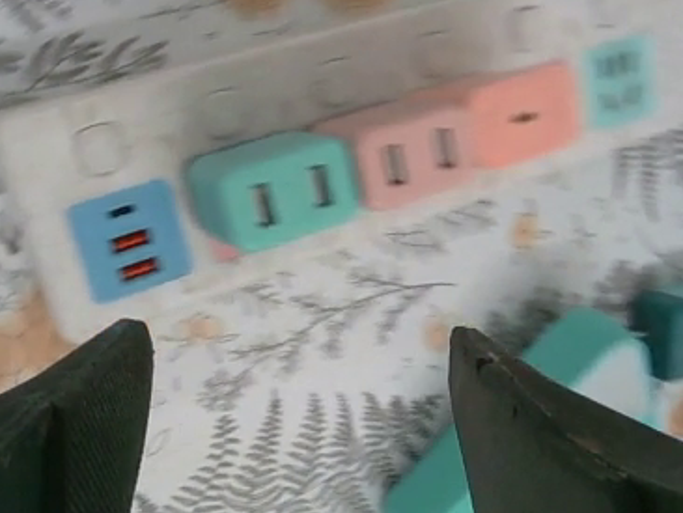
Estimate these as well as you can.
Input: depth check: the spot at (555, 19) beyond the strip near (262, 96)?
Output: Yes.
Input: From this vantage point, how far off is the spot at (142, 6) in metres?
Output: 0.250m.
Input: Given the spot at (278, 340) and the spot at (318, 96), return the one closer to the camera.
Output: The spot at (318, 96).
